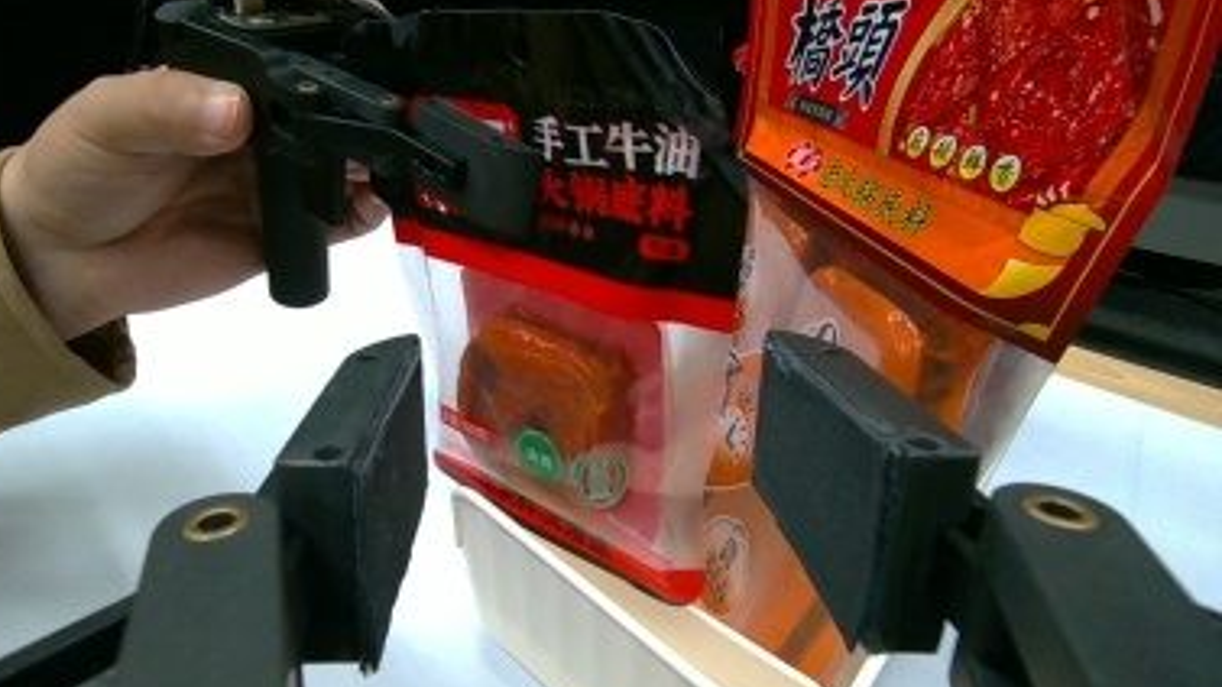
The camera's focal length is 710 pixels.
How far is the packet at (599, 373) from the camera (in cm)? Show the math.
Physical size ≈ 15.9 cm
Edges: (533, 11), (639, 585)
Size in the image = √((639 - 533)² + (585 - 11)²) = 584 px
Depth = focal length × physical size / size in the image = 710 × 15.9 / 584 = 19.3 cm
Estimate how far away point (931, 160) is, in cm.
19.0
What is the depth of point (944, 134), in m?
0.187
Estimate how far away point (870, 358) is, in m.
0.194
